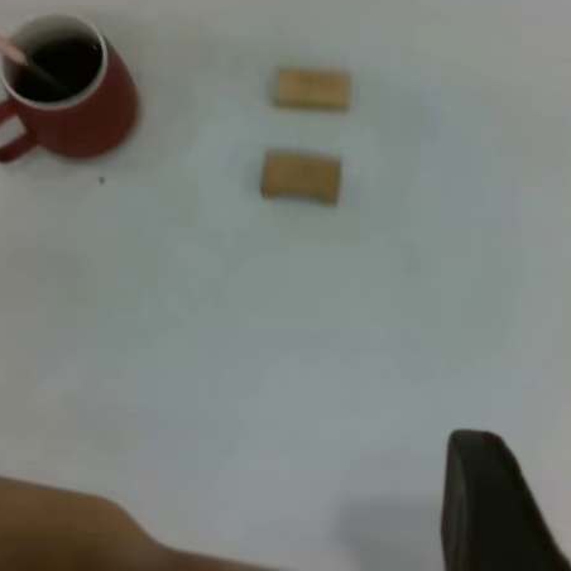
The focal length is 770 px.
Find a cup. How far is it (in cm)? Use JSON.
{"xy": [84, 125], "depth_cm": 56.9}
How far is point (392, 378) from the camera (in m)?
0.57
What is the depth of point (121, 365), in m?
0.58
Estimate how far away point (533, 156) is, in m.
0.62
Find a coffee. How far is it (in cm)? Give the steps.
Pixel: (70, 60)
Endpoints: (13, 85), (101, 56)
Apparent size = √((101 - 13)² + (85 - 56)²) = 93 px
Actual size ≈ 6.7 cm
Distance = focal length · actual size / apparent size = 770 · 6.7 / 93 = 55.5 cm
